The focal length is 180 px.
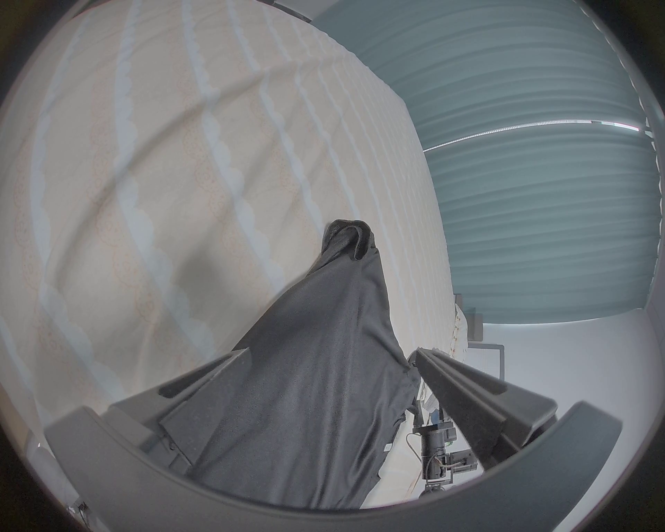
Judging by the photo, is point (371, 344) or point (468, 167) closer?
point (371, 344)

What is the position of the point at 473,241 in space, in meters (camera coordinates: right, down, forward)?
(1.139, -0.191, 1.205)

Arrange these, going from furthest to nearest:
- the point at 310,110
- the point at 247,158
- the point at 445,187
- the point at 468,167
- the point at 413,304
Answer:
the point at 445,187
the point at 468,167
the point at 413,304
the point at 310,110
the point at 247,158

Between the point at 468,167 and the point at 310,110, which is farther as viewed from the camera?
the point at 468,167

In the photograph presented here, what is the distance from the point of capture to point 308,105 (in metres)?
0.192

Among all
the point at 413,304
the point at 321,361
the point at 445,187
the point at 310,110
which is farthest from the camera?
the point at 445,187

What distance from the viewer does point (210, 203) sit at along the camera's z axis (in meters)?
0.112

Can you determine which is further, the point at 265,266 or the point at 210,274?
the point at 265,266

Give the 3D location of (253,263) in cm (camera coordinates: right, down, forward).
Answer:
(-6.3, -0.2, 13.8)

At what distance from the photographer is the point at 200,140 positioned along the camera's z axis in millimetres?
102

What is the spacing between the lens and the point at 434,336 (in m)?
0.620

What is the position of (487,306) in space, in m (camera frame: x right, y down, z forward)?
(1.515, 0.400, 1.382)

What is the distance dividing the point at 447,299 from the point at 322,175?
105.1 cm

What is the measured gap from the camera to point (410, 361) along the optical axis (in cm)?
38.8

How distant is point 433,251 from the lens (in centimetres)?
65.8

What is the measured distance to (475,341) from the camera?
1.302 metres

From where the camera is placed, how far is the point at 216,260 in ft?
0.379

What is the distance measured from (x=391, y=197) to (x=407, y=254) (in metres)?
0.136

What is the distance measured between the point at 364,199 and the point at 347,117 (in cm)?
16.3

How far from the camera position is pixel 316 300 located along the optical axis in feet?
0.541

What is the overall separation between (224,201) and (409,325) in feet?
1.402

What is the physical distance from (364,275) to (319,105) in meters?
0.260

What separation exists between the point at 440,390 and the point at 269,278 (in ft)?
0.457
